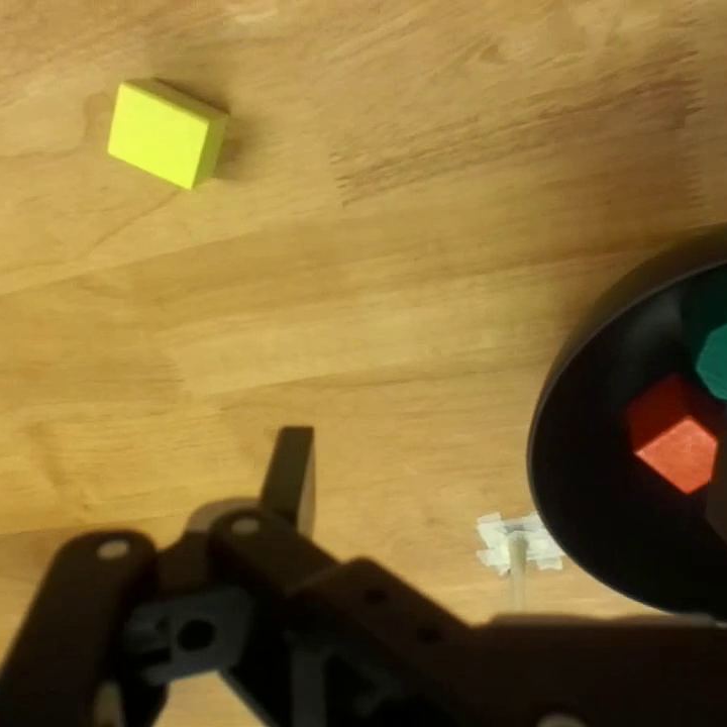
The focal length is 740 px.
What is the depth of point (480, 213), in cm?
29.5
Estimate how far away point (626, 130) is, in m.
0.27
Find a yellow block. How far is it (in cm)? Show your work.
Position in the image: (166, 136)
Edge pixels: (113, 109), (220, 157)
Apparent span = sqrt((220 - 113)^2 + (157 - 109)^2) = 117 px
True span: about 4.2 cm
Depth = focal length * true span / apparent span = 740 * 4.2 / 117 = 26.6 cm
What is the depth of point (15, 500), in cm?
45.3
